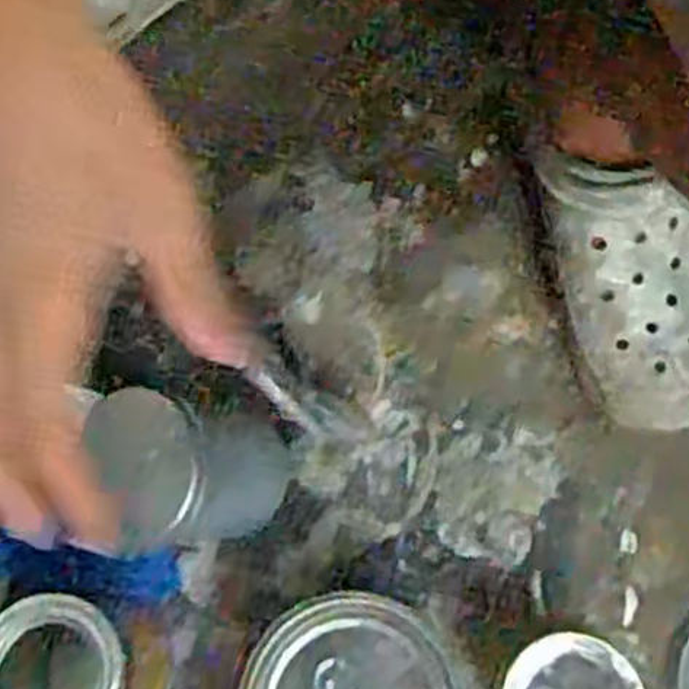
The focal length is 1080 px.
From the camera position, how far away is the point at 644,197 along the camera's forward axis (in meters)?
0.593

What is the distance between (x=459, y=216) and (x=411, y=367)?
10.5 centimetres

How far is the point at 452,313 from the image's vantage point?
0.698 metres

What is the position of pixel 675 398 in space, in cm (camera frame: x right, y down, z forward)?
(19.3, 3.0, 63.7)

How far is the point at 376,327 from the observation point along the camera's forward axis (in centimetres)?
69.8

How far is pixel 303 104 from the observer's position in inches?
28.36

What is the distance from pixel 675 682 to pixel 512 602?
0.329 feet

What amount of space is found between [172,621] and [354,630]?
0.538 ft

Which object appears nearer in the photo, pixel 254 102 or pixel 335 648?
pixel 335 648

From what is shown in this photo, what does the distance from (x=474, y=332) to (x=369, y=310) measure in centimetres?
6.9

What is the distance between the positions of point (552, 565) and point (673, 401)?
0.121 meters

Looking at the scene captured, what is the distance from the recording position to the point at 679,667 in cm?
64.7

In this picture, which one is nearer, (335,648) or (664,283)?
(335,648)

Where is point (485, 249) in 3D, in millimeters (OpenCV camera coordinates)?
(93, -62, 703)

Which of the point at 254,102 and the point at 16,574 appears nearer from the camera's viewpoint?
the point at 16,574

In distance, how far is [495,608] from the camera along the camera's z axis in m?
0.658

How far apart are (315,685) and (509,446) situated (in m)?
0.208

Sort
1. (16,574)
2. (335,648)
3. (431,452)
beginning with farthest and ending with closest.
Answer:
1. (431,452)
2. (16,574)
3. (335,648)

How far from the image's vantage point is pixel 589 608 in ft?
2.157

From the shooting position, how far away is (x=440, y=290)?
0.701 metres

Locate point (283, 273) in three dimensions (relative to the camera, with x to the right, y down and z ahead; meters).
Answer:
(-0.039, -0.047, 0.704)

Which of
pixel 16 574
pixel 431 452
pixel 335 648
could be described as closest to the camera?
pixel 335 648

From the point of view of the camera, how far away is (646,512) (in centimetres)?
66.5
